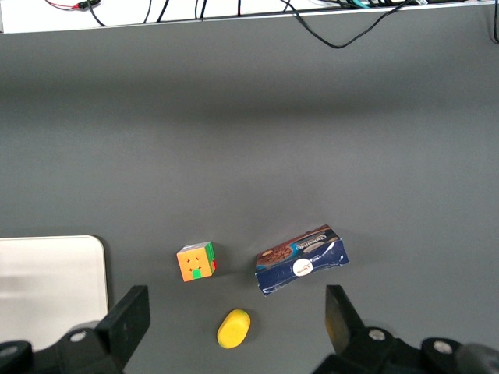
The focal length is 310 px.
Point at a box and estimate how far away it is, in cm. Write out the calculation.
Location: (317, 249)
Opposite edges: (255, 275), (342, 241)
Size in pixels = sqrt((342 - 255)**2 + (275 - 241)**2) = 93 px
Real size ~ 15.4 cm
Depth = focal length * real size / size in pixels = 310 * 15.4 / 93 = 51.3 cm
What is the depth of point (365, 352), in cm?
9.2
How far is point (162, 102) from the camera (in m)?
0.615
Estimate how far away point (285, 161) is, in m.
0.616
